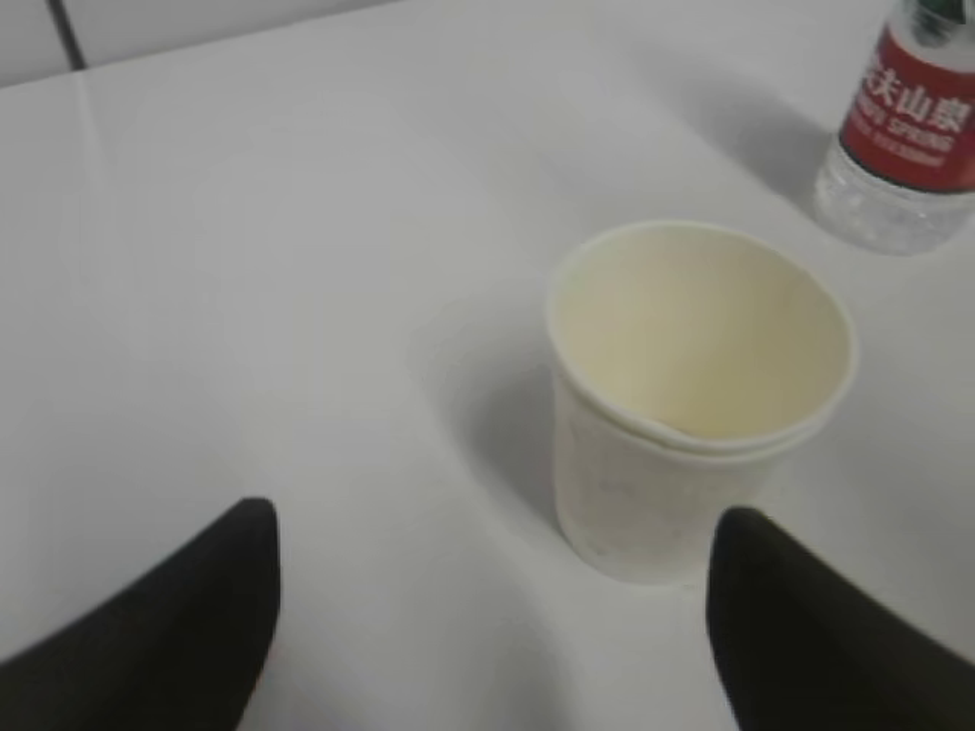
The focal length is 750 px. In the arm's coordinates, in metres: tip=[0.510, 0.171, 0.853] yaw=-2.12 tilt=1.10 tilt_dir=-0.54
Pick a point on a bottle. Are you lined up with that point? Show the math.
Bottle: at (895, 186)
Where the gripper would land if lowered straight down: (503, 702)
Offset right in the image ≈ 0.145 m
Offset up in the image ≈ 0.173 m
Image right, in the arm's axes = (cos(yaw), sin(yaw)) = (cos(-2.12), sin(-2.12)) = (-0.522, -0.853)
Image up, in the arm's axes = (-sin(yaw), cos(yaw)) = (0.853, -0.522)
Move = offset right · image right + offset up · image up = 0.145 · (-0.522, -0.853) + 0.173 · (0.853, -0.522) = (0.072, -0.214) m
New position = tip + move = (0.510, 0.171) + (0.072, -0.214) = (0.582, -0.043) m
Distance to move = √(0.072² + (-0.214)²) = 0.226 m
Lined up (within 0.02 m)? 0.226 ≥ 0.02, so no
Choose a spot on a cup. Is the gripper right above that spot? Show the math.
Cup: at (661, 296)
Where the gripper would land if lowered straight down: (503, 702)
Offset right in the image ≈ 0.043 m
Offset up in the image ≈ 0.085 m
Image right, in the arm's axes = (cos(yaw), sin(yaw)) = (cos(-2.12), sin(-2.12)) = (-0.522, -0.853)
Image up, in the arm's axes = (-sin(yaw), cos(yaw)) = (0.853, -0.522)
Move = offset right · image right + offset up · image up = 0.043 · (-0.522, -0.853) + 0.085 · (0.853, -0.522) = (0.050, -0.081) m
New position = tip + move = (0.510, 0.171) + (0.050, -0.081) = (0.560, 0.090) m
Distance to move = √(0.050² + (-0.081)²) = 0.095 m
Lined up (within 0.02 m)? 0.095 ≥ 0.02, so no
